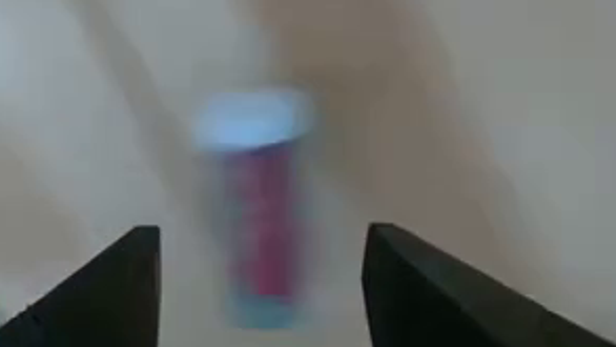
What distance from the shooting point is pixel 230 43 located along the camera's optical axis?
0.606 ft

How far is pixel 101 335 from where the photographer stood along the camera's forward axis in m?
0.069

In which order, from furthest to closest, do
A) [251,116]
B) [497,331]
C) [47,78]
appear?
[47,78] > [251,116] > [497,331]

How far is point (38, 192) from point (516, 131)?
14.8cm

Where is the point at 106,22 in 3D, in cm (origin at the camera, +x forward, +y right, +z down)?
(19.0, -5.8, -4.4)

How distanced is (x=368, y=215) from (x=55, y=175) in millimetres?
101

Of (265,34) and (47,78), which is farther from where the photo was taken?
(47,78)

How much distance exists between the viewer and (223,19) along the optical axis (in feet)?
0.598

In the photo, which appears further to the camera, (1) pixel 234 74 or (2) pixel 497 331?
(1) pixel 234 74

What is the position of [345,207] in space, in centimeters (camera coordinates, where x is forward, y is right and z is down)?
(19.8, 1.0, 0.9)

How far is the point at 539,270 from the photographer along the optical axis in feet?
0.632

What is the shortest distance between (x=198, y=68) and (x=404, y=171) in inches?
2.47

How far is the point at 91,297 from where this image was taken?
76mm

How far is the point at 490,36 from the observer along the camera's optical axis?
17.0 centimetres

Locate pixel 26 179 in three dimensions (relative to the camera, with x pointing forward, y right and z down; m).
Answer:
(0.220, -0.095, 0.002)

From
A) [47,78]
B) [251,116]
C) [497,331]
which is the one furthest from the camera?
[47,78]

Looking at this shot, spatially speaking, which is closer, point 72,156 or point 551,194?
point 551,194

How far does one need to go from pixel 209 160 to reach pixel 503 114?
0.265ft

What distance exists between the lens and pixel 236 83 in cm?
18.9

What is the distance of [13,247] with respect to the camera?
233 millimetres

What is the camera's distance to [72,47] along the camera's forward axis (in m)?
0.196

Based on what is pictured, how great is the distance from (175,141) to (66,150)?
39 mm

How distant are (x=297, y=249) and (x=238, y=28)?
2.53 inches
